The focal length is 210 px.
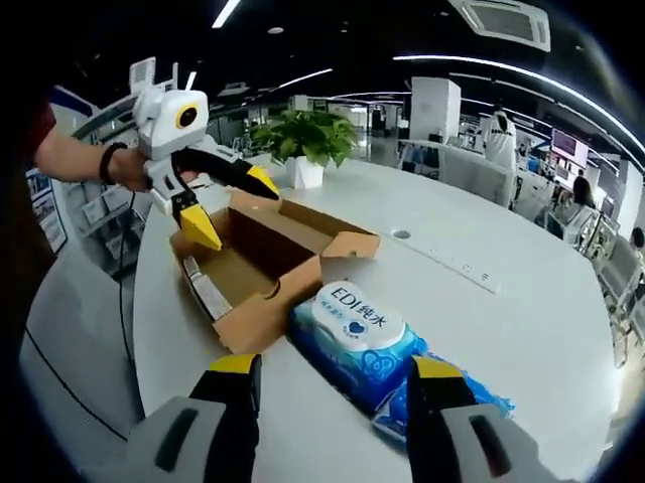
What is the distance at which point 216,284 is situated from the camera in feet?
1.134

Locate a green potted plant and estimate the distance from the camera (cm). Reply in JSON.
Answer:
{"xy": [302, 141], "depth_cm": 61.4}

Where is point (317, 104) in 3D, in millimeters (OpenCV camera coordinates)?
(-466, -4782, 5259)

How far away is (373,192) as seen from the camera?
0.711 metres

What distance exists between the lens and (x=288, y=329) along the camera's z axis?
0.874ft

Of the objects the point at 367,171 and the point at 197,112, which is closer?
the point at 197,112

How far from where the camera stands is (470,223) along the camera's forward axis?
1.736 feet

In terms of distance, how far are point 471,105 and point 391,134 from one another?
9.206ft

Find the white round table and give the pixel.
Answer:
(524,332)

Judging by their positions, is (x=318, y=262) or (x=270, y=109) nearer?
(x=318, y=262)

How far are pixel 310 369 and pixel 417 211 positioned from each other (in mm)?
523

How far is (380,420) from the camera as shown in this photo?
15.1 cm

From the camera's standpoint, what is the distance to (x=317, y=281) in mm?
279

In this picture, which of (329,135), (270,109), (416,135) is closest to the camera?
(329,135)

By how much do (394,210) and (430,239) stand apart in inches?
6.57

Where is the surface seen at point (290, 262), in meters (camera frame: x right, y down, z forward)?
(-0.064, 0.004, 0.318)

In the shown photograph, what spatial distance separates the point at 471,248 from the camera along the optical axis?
1.403 ft

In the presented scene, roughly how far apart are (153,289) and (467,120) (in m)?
7.261

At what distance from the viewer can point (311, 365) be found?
0.234 meters
